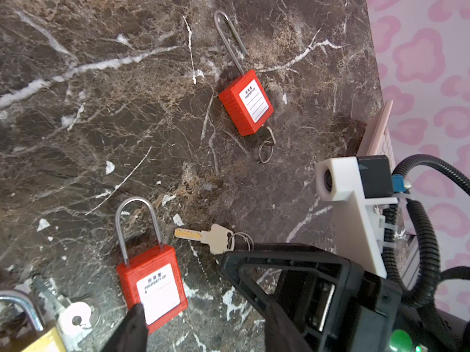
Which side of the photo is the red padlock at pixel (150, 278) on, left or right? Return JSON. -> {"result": "left"}
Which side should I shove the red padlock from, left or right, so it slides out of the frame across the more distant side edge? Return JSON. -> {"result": "left"}
